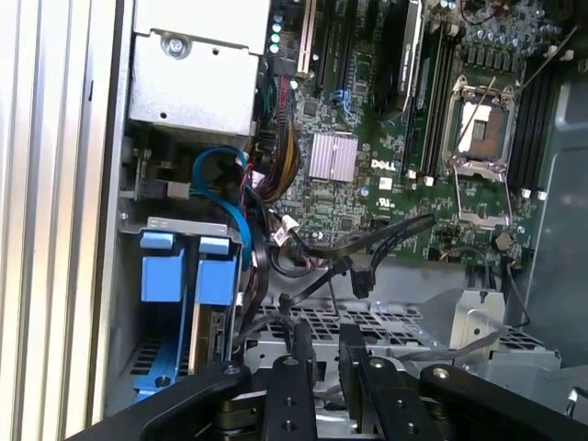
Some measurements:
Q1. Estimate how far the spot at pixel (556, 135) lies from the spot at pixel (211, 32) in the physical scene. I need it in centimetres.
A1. About 38.4 cm, straight-line.

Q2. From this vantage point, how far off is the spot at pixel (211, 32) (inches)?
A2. It's 7.3 in away.

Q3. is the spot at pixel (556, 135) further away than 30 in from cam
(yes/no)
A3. No.

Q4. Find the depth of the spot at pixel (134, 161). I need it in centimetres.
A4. The depth is 21.2 cm.

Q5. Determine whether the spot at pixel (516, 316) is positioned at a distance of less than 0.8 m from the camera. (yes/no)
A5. Yes.

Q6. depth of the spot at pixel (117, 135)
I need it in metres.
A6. The depth is 0.180 m.

